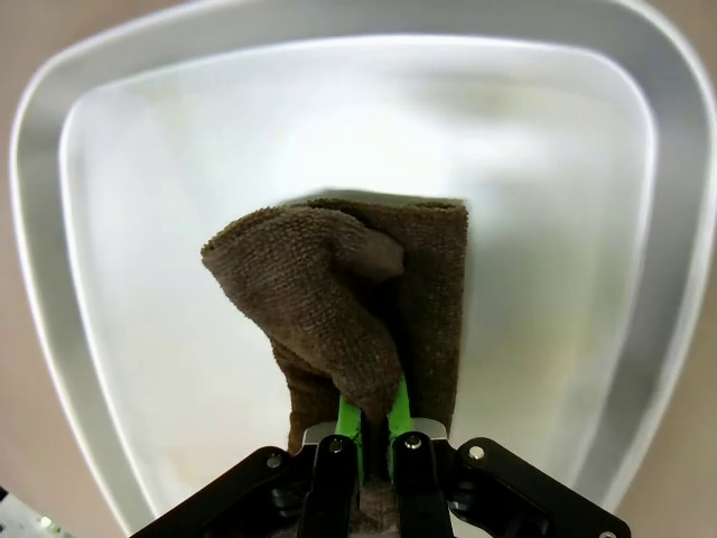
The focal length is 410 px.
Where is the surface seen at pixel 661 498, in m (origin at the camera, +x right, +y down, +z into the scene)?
(0.162, 0.119, 0.152)

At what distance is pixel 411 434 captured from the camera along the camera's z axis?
102mm

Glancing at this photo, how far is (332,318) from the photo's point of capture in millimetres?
118

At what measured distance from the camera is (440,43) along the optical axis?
118mm

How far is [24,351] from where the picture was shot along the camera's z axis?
8.99 inches

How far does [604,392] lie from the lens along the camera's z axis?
14.1 cm

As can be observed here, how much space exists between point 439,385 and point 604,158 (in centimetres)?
9.7

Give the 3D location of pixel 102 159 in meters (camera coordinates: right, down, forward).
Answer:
(-0.119, -0.054, 0.159)

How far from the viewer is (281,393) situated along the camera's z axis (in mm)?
176

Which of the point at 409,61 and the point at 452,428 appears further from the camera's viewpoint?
the point at 452,428

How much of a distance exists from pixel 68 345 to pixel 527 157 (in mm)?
242

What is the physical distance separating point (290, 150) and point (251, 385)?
0.343 feet

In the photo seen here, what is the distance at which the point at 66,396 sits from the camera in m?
0.189

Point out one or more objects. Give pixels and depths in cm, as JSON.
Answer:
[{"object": "tray", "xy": [37, 223], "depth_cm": 16.4}, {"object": "cloth", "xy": [335, 302], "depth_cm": 11.9}]

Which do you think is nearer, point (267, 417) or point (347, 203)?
point (347, 203)

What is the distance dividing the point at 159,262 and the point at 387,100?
0.119m

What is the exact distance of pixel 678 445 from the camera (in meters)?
0.142

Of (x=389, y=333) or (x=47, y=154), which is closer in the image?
(x=389, y=333)
